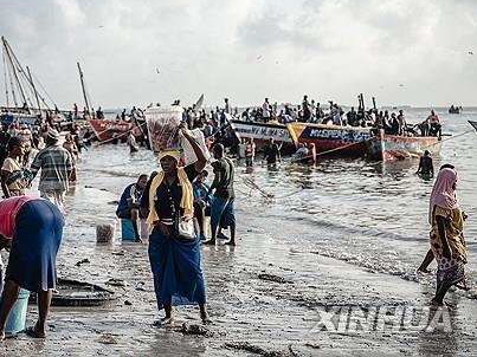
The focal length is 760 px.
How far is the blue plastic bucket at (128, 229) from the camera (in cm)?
1125.8
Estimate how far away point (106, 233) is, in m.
11.023
